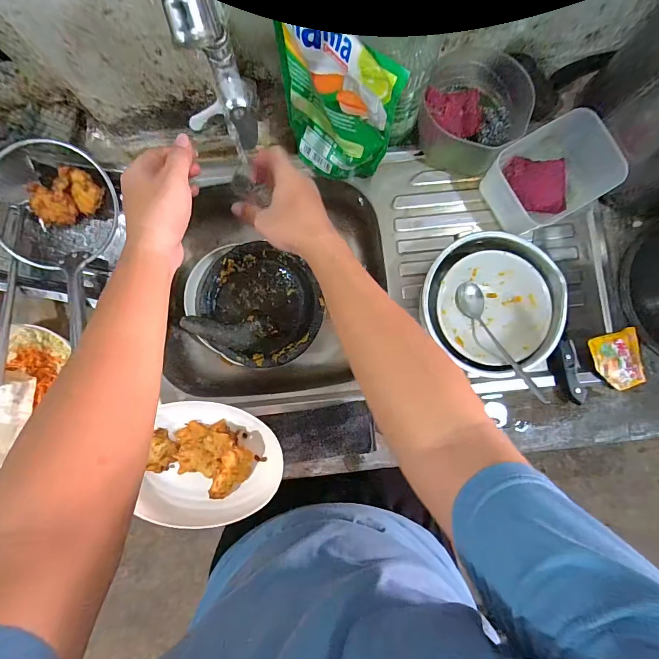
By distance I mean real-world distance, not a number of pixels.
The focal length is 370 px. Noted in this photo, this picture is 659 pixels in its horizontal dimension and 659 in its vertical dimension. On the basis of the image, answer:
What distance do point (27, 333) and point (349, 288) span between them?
0.49 m

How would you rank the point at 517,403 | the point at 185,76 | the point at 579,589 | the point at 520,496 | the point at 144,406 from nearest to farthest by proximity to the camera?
the point at 579,589 → the point at 520,496 → the point at 144,406 → the point at 185,76 → the point at 517,403

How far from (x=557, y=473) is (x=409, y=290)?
4.003 feet

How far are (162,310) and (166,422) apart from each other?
257 millimetres

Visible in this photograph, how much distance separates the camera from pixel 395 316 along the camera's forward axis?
1.079 feet

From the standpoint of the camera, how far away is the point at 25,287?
0.53 metres

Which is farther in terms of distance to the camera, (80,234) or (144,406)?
(80,234)

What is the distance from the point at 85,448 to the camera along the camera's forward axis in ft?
0.86

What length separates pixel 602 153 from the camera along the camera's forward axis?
1.702ft

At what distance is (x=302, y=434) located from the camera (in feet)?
1.72

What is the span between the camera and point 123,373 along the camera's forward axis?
0.29m

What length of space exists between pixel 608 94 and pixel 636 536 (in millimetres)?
1561

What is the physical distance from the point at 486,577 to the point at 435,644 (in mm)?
51

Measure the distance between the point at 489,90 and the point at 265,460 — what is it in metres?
0.64

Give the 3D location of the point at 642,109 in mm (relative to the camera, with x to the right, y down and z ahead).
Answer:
(392, -276, 461)

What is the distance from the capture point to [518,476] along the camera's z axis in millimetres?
246

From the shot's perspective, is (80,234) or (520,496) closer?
(520,496)

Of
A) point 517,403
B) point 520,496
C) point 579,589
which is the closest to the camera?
point 579,589

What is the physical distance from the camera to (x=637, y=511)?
1.35m

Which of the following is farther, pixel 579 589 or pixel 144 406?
pixel 144 406

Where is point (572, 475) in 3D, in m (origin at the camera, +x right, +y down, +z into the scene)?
(0.893, 0.535, 1.347)

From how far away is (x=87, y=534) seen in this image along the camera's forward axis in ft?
0.81

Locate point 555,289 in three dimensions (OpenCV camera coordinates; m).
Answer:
(0.304, -0.054, 0.494)
